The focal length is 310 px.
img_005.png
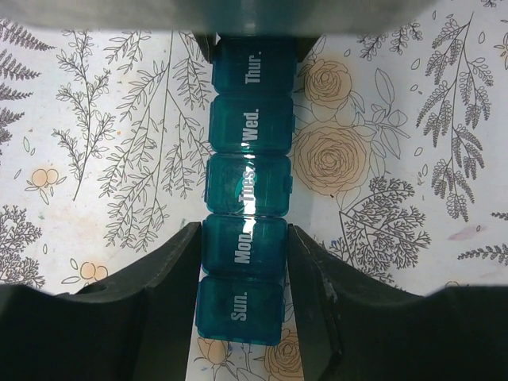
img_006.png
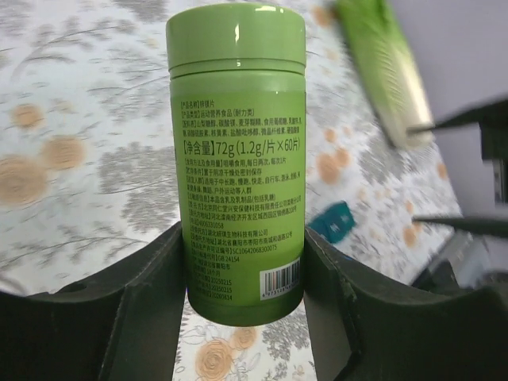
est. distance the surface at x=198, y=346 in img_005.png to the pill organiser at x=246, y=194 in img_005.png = 0.086 m
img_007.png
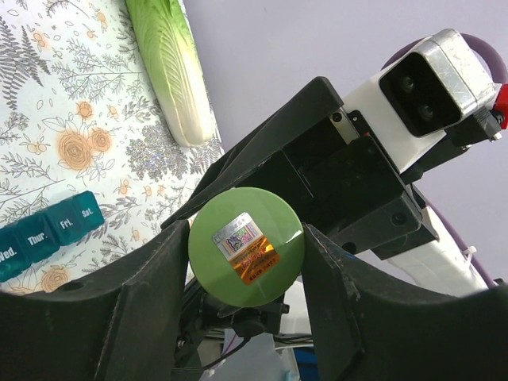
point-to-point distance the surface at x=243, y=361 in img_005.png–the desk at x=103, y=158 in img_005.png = 0.134 m
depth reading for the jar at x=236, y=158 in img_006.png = 0.097 m
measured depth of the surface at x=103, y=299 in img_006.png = 0.062 m
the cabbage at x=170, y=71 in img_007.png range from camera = 0.461 m
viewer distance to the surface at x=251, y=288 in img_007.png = 0.126 m
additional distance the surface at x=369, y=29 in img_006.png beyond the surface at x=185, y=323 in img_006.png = 0.198 m
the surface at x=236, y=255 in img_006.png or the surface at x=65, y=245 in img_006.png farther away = The surface at x=65, y=245 in img_006.png
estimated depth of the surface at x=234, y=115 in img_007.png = 0.699 m
